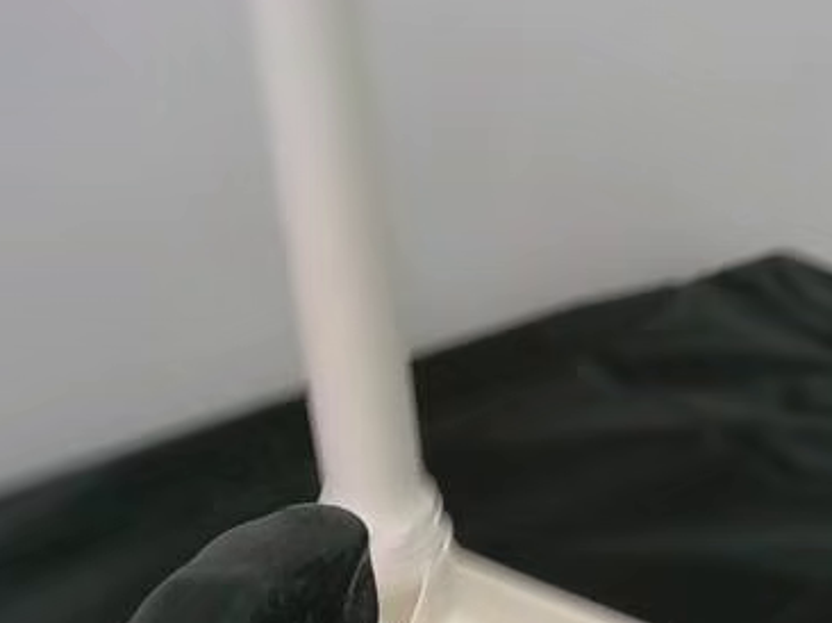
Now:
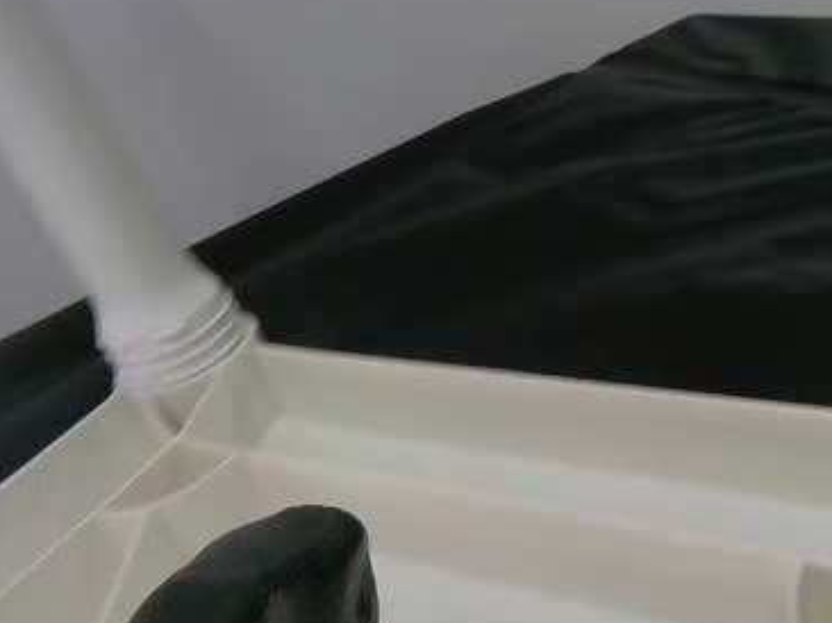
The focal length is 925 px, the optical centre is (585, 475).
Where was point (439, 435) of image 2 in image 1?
out of view
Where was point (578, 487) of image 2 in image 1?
out of view
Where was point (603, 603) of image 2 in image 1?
out of view
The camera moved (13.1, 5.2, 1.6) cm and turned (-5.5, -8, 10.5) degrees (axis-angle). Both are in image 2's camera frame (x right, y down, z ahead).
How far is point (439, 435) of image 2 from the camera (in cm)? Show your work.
In image 1: out of view, so can't triangulate
Depth ~ 31.0 cm
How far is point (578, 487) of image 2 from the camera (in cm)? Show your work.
In image 1: out of view, so can't triangulate
Depth ~ 28.3 cm
